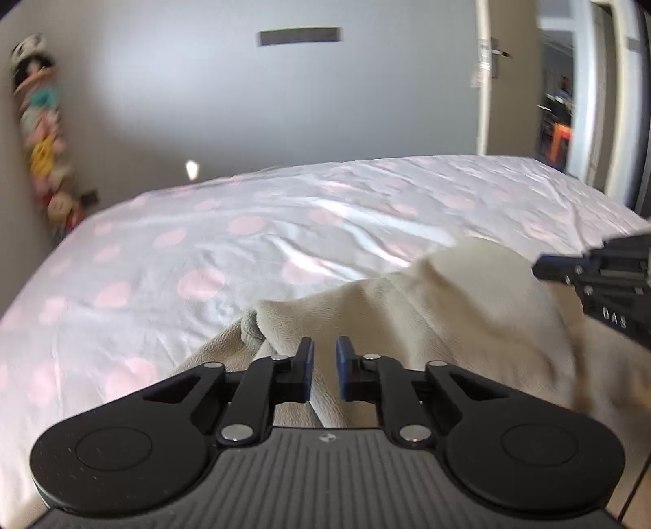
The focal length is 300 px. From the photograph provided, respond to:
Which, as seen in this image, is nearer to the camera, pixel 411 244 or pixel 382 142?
pixel 411 244

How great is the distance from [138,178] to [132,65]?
645 mm

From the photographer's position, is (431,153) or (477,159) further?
(431,153)

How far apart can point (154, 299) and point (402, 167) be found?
73.1 cm

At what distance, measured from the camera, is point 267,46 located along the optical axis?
1.208 metres

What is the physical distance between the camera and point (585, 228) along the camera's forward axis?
0.467 meters

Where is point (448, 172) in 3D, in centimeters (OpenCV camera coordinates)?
(34.1, -27.6, 77.2)

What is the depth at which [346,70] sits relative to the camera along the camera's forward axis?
1355mm

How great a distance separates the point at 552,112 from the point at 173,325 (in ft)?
15.218

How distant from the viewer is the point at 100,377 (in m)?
0.248

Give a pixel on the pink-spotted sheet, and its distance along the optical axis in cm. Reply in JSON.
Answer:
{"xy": [243, 227], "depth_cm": 51.3}

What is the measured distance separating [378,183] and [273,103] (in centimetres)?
102.9

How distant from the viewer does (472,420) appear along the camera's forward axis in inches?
2.32

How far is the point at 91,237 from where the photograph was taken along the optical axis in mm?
568

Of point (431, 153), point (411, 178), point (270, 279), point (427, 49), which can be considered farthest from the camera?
point (431, 153)

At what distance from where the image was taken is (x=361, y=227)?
1.607ft

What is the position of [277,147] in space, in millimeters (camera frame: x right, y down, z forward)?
(-262, -655, 1509)

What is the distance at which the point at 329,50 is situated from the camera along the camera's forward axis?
4.205ft
